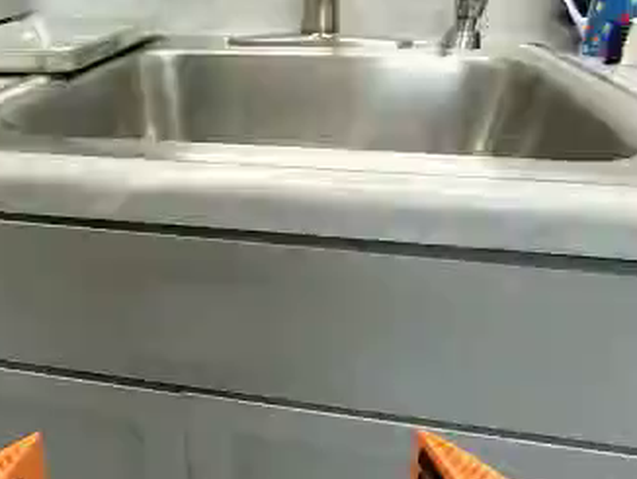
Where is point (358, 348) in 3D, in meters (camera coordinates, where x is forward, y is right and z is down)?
(0.356, 0.030, 0.083)

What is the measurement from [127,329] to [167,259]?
0.08m

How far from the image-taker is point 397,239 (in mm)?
323

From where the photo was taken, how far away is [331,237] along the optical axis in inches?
12.95

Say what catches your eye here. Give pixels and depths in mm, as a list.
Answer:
- grey cabinet fronts (382, 325): 347 mm
- stainless sink (337, 102): 743 mm
- pale countertop (169, 190): 316 mm

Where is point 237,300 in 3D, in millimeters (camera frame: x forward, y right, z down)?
(344, -60, 45)

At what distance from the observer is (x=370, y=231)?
12.65 inches

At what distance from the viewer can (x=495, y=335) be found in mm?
345

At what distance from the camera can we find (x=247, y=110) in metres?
0.75

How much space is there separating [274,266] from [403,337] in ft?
0.35

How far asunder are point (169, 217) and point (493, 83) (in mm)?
536

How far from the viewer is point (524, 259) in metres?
0.32

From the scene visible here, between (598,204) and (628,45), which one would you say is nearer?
(598,204)

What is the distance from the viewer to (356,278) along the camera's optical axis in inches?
13.12

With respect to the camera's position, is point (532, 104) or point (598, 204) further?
point (532, 104)

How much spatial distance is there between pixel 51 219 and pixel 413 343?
28.2cm

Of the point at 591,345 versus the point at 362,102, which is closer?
the point at 591,345

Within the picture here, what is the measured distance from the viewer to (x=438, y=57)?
725 mm
